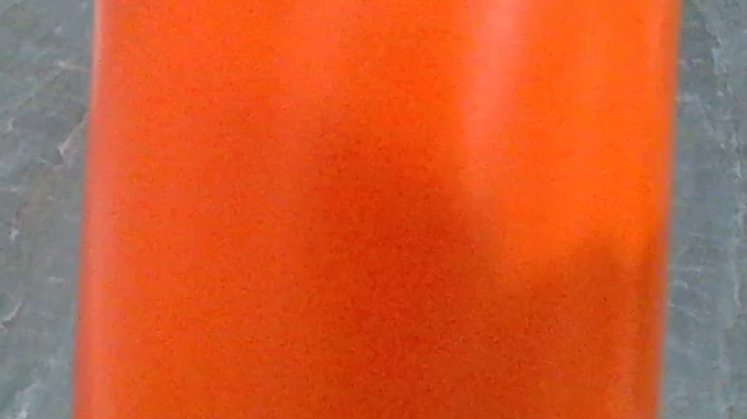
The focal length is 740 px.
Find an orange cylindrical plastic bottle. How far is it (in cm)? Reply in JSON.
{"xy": [379, 161], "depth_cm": 5.0}
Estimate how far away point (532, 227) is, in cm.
5.2
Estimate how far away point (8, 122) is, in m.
0.396
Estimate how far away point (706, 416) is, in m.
0.288
